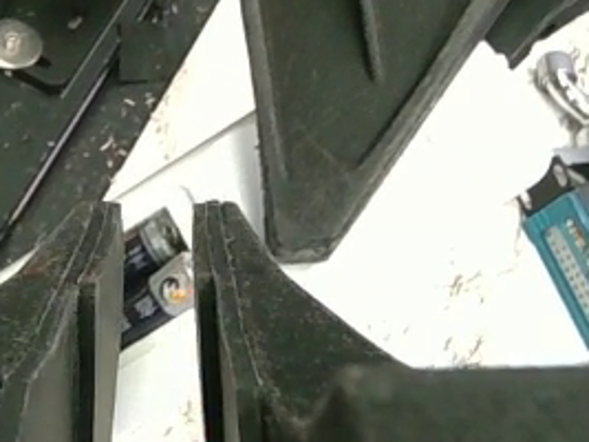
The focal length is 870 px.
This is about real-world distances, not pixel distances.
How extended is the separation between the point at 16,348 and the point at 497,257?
0.428m

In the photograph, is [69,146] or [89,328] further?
[69,146]

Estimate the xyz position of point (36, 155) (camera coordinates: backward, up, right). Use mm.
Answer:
(-415, 31, -127)

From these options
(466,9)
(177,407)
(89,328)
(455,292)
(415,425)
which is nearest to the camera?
(415,425)

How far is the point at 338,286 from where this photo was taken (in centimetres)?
44.7

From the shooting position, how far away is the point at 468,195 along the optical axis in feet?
1.639

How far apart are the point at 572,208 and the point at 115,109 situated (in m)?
0.242

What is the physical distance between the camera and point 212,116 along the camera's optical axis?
0.458m

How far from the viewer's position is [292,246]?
162 millimetres

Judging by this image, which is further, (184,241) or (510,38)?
(510,38)

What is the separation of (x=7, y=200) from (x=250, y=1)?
269 millimetres

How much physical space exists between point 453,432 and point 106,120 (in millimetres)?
428

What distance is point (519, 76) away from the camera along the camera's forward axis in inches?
21.71

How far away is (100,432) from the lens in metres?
0.130

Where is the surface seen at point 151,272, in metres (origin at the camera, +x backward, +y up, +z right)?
(-0.175, -0.010, -0.029)

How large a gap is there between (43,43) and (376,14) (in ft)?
1.003

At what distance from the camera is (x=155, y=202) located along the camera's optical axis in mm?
178

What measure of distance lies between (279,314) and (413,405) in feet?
0.194

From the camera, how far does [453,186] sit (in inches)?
19.60

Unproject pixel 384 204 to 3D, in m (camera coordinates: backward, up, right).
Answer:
(-0.476, 0.010, 0.047)

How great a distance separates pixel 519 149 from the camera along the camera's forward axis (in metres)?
0.526

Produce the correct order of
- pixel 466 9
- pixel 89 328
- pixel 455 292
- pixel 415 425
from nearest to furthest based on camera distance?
pixel 415 425 → pixel 89 328 → pixel 466 9 → pixel 455 292

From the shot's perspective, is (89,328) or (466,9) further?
(466,9)
